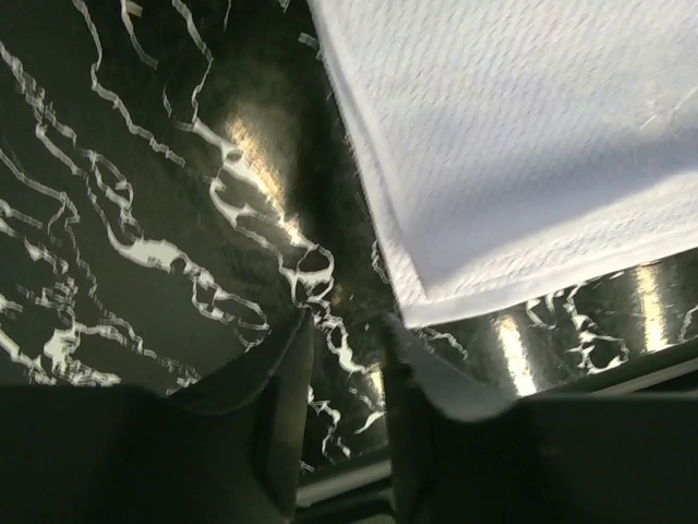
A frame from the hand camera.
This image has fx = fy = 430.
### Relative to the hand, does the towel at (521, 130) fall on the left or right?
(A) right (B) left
(A) right

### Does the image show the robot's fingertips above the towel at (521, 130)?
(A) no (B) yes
(A) no

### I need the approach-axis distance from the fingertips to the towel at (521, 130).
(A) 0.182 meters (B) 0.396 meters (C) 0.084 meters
(C) 0.084 meters

